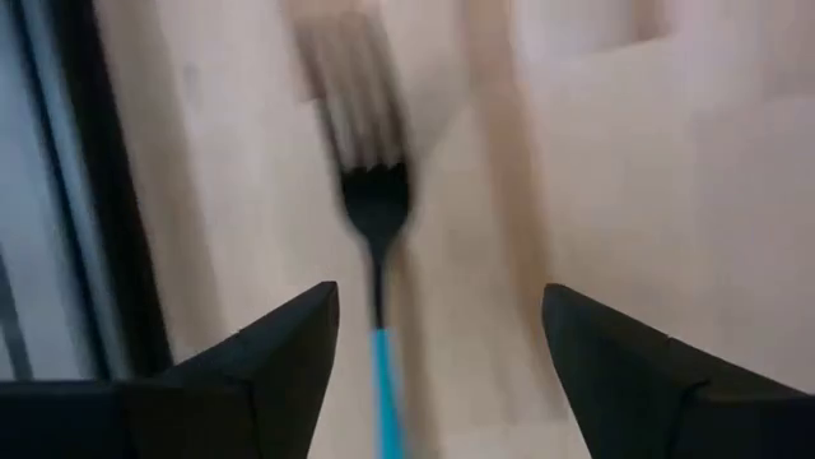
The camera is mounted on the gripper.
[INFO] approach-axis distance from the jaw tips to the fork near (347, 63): 5 centimetres
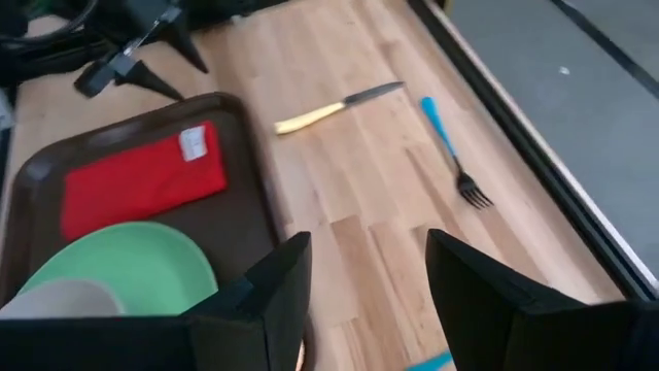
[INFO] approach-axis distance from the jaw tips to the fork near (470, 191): 31 centimetres
